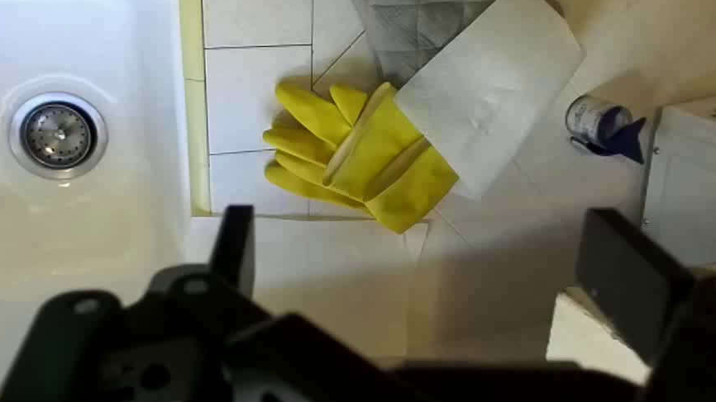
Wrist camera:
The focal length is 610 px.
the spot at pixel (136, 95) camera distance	72.3 centimeters
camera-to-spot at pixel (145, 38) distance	67.6 centimeters
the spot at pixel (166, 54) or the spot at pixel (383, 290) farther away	The spot at pixel (383, 290)
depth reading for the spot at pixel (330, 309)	73.5 centimeters
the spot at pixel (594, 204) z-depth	82.7 centimeters
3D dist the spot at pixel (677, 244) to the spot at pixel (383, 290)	39.1 centimeters
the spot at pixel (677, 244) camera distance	83.0 centimeters
